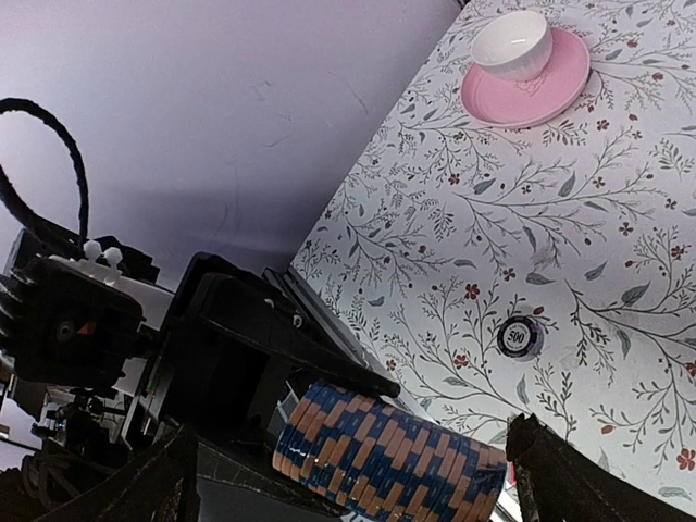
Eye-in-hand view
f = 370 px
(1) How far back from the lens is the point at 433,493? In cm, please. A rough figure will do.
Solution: Its depth is about 9 centimeters.
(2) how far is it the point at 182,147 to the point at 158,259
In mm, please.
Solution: Looks like 208 millimeters.
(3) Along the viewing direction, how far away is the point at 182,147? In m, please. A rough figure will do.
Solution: Somewhere near 0.56 meters.
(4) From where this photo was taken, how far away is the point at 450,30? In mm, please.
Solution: Approximately 619 millimeters.
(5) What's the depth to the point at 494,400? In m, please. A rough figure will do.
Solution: Around 0.32 meters.
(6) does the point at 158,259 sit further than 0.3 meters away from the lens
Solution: Yep.
